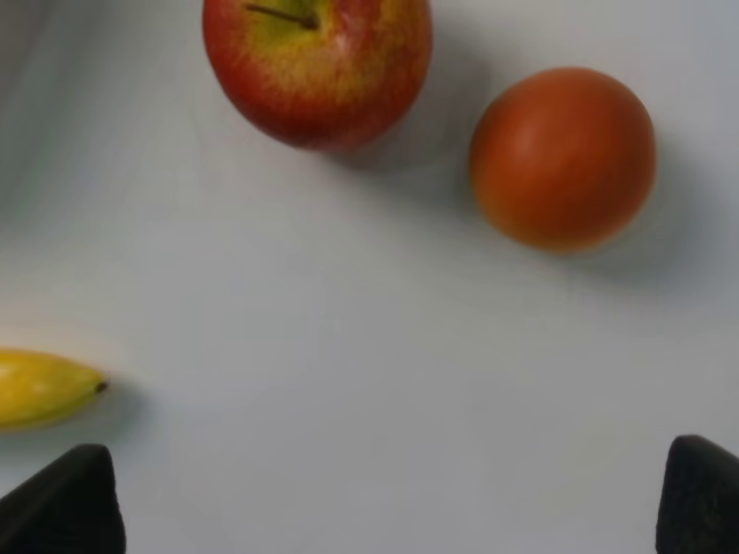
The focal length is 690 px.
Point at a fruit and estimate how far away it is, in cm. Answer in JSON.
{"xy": [562, 156], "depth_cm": 22.6}
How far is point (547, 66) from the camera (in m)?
0.274
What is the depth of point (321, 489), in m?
0.297
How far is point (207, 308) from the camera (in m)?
0.294
